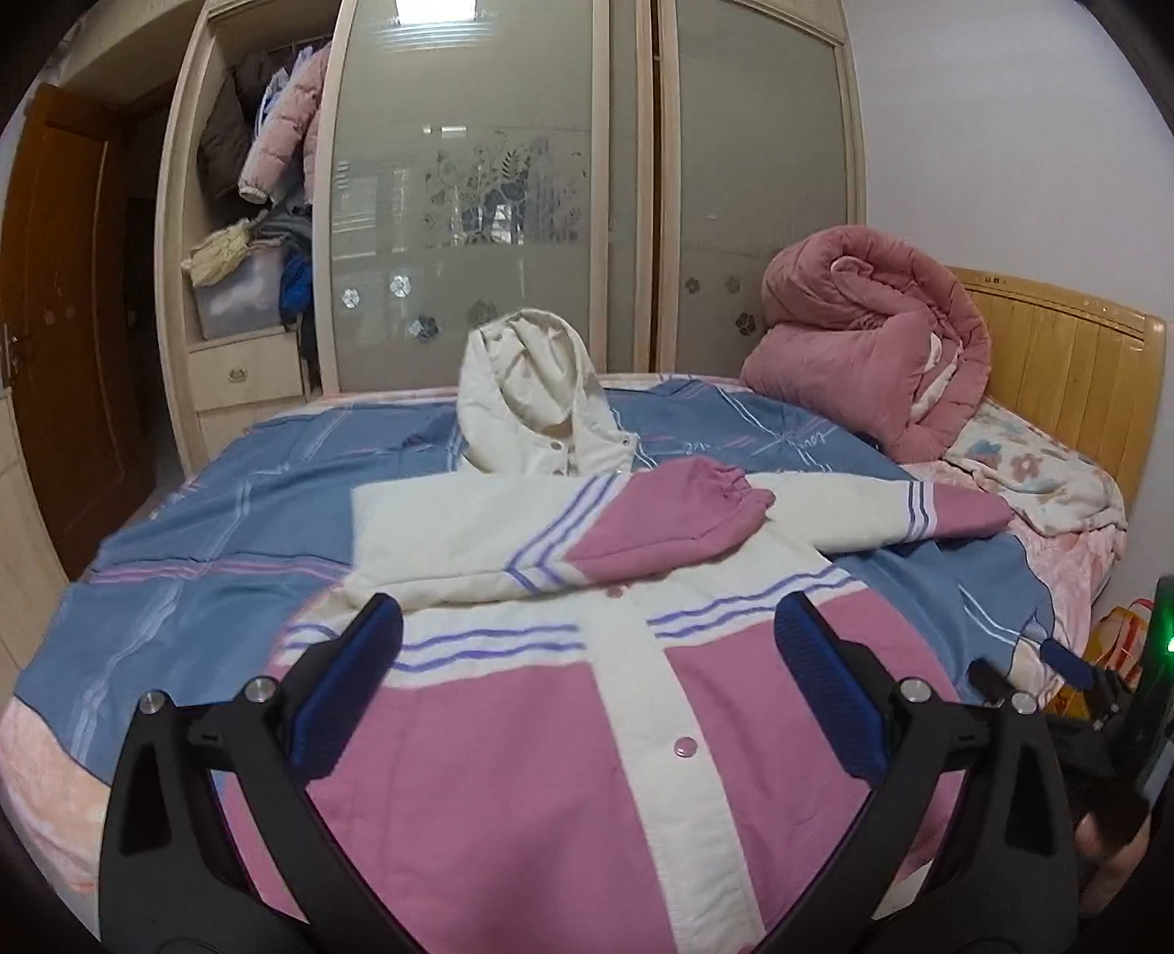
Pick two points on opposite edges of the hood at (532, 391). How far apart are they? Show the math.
True size ≈ 20.9 cm
Edge pixels: (458, 391), (602, 391)
Apparent size = 602 - 458 = 144 px
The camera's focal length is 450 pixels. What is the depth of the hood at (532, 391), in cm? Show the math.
Depth = focal length * true size / apparent size = 450 * 20.9 / 144 = 65.3 cm
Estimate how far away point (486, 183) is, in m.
1.01
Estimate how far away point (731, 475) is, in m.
0.51
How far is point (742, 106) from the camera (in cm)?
105.1
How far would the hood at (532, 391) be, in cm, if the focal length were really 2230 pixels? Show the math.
Depth = focal length * true size / apparent size = 2230 * 20.9 / 144 = 323.7 cm
